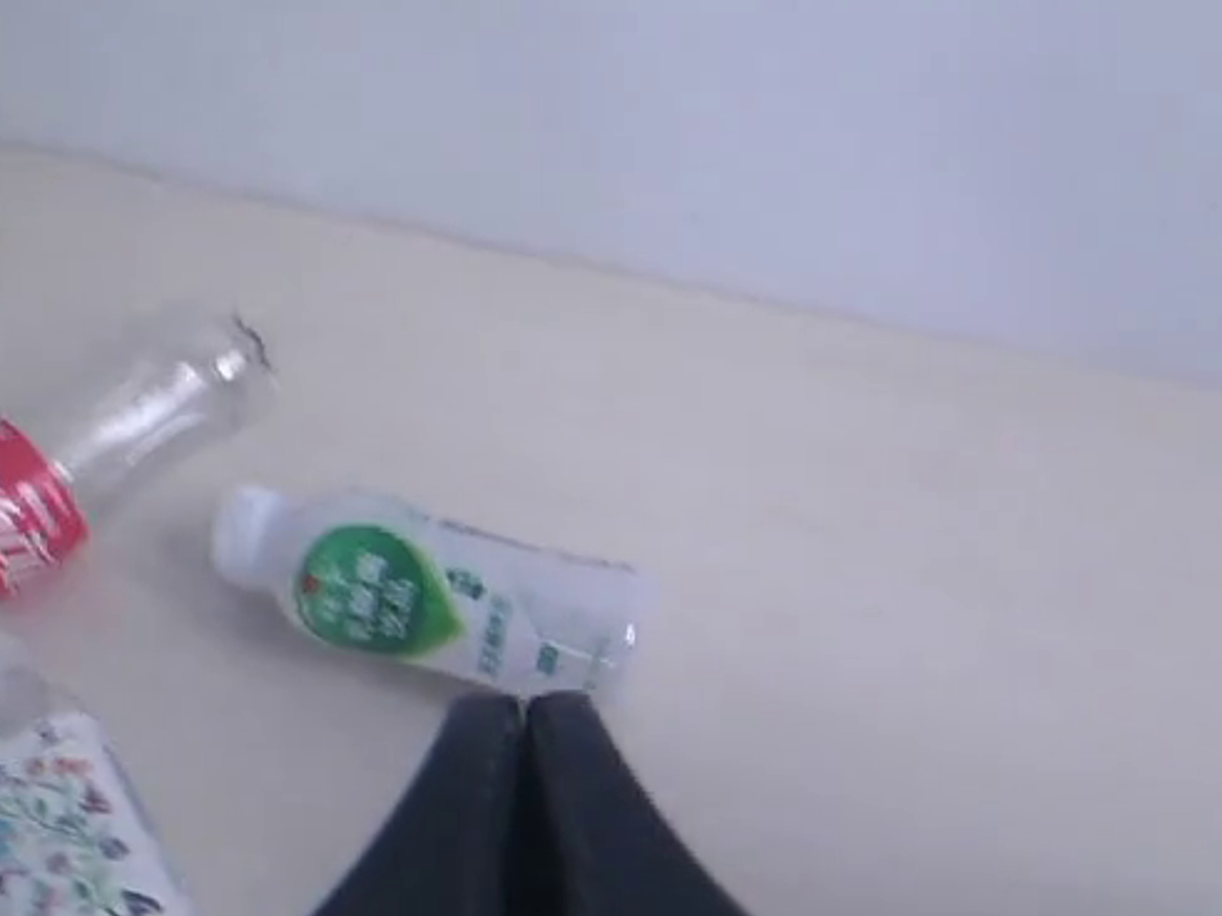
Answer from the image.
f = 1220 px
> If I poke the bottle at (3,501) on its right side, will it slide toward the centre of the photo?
no
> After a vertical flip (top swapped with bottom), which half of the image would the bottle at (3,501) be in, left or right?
left
